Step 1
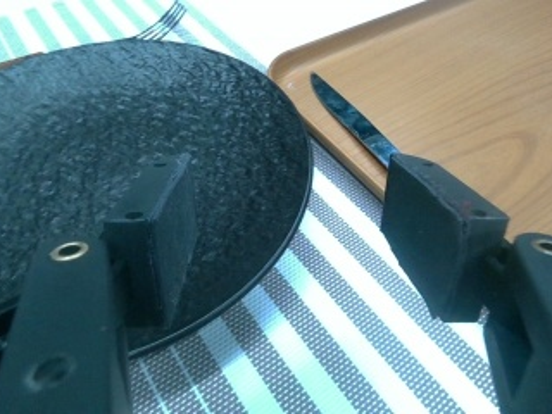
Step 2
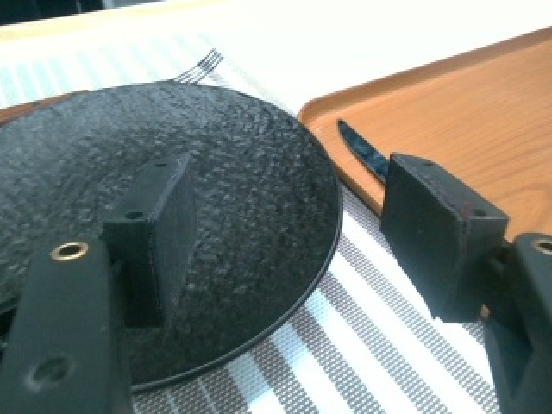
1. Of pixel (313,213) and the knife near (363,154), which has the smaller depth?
The closer one is pixel (313,213).
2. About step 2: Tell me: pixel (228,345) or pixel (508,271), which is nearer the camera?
Pretty sure it's pixel (508,271).
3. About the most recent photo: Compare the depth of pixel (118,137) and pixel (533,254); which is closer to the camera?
It looks like pixel (533,254) is nearer.
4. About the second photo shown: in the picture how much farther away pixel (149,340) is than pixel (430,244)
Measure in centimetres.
Just about 8.0 cm.
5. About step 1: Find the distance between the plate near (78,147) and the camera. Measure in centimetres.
I'd estimate 23.6 cm.
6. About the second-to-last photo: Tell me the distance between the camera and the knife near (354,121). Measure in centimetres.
About 25.2 cm.
